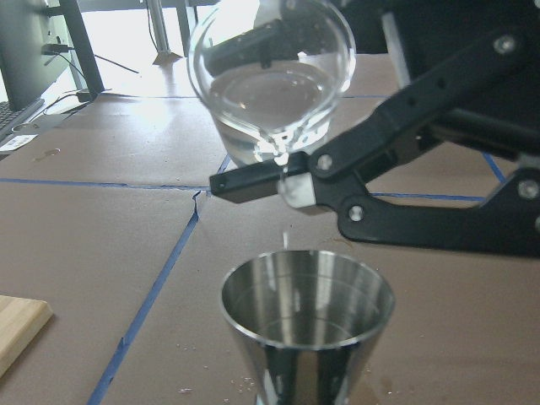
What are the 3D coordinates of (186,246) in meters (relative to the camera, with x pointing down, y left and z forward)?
(0.048, 0.096, 0.452)

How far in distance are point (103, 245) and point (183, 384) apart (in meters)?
0.223

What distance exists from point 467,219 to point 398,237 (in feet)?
0.066

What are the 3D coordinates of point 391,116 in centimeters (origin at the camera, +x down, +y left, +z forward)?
(-2.6, -3.6, 11.8)

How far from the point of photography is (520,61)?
0.109m

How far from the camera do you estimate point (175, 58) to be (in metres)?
1.229

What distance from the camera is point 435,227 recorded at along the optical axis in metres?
0.116

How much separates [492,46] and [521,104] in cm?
1.8

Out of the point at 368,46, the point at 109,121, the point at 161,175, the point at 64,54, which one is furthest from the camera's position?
the point at 64,54

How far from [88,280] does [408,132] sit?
0.391 meters

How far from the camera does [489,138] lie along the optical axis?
11.6 centimetres

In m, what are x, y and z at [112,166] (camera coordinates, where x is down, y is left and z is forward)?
(-0.062, 0.256, 0.638)

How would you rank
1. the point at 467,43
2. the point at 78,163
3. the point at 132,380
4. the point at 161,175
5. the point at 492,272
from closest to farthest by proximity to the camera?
the point at 467,43
the point at 132,380
the point at 492,272
the point at 161,175
the point at 78,163

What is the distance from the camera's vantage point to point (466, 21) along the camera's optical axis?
0.119 meters

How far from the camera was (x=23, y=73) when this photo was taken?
32.02 inches

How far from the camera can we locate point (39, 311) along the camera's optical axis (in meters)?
0.359

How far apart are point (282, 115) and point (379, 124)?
3.2 cm

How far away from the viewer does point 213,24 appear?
13.3 centimetres

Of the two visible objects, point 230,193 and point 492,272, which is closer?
point 230,193

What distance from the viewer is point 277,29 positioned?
133mm

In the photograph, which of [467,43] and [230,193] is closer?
[467,43]

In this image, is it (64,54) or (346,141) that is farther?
(64,54)

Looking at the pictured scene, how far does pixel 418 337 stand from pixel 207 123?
1.880 feet
